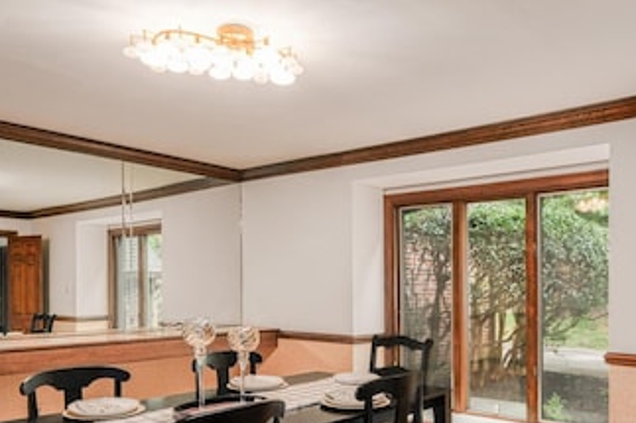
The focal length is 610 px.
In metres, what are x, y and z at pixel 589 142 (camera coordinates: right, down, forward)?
(1.62, -0.39, 3.79)

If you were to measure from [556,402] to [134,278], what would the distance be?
3.34m

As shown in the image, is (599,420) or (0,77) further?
(599,420)

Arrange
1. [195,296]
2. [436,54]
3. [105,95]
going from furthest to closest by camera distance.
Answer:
1. [195,296]
2. [105,95]
3. [436,54]

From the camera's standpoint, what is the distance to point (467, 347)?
4.77 m

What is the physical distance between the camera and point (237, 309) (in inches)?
217

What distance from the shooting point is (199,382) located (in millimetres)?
2650

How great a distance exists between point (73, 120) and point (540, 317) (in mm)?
3440

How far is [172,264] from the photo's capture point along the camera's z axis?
509 cm

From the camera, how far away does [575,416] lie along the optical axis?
4165 mm

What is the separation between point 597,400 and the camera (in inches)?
161

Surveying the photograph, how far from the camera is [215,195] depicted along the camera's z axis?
5.53 metres

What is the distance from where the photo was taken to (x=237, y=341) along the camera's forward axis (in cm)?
274

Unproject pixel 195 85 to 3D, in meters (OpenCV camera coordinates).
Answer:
(-0.65, -0.65, 3.37)

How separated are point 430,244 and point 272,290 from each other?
4.65 feet

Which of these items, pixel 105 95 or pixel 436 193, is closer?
pixel 105 95

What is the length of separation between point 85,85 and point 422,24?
178 cm

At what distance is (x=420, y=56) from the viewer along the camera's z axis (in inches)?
116

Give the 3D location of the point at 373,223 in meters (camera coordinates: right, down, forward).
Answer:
(0.45, 0.12, 5.07)

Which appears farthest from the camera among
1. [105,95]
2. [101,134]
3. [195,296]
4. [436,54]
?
[195,296]

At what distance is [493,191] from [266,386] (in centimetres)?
250

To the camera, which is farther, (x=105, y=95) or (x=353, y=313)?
(x=353, y=313)

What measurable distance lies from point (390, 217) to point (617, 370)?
2.16m
